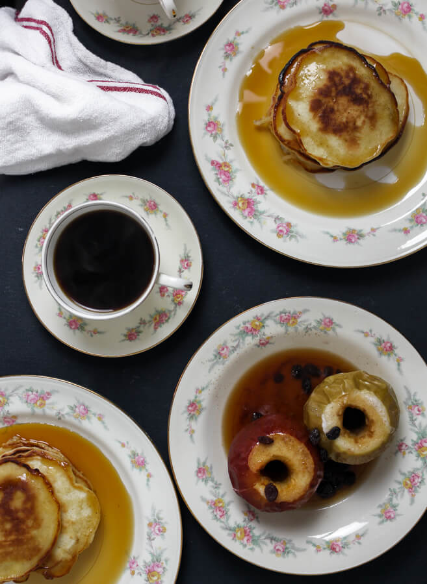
- the saucer near (160, 298) measured width: 0.149 m
- the white teacup near (69, 300) span across: 0.091 m
- the baked apple near (273, 463) est. width: 0.074 m
